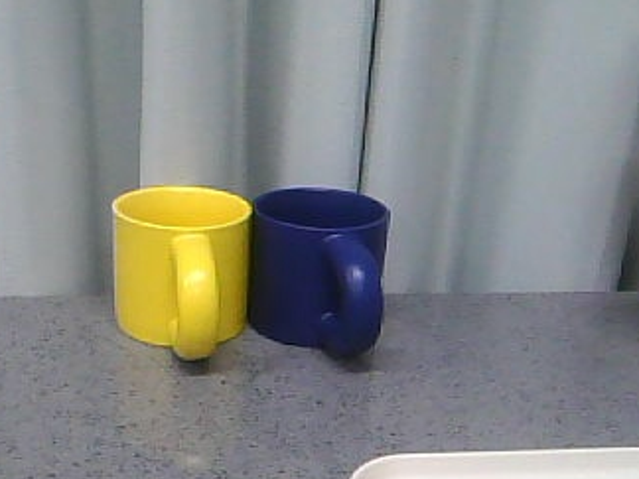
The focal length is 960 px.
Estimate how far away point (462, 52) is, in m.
0.640
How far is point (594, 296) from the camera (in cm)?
71.6
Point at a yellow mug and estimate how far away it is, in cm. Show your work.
Position in the image: (182, 235)
Endpoints: (115, 273), (247, 273)
Apparent size = 247 - 115 = 132 px
Actual size ~ 8.4 cm
Depth = focal length * actual size / apparent size = 960 * 8.4 / 132 = 61.1 cm
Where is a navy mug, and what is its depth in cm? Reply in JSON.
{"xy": [318, 239], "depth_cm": 57.9}
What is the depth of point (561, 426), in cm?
53.9
